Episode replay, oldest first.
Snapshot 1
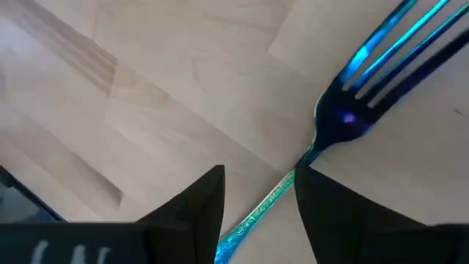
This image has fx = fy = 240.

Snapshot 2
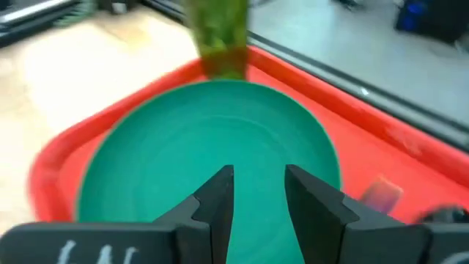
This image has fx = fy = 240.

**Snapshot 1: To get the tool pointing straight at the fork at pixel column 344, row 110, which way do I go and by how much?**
The move is 0.036 m to the right and 0.029 m up.

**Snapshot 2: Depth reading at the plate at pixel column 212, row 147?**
Estimated at 0.282 m.

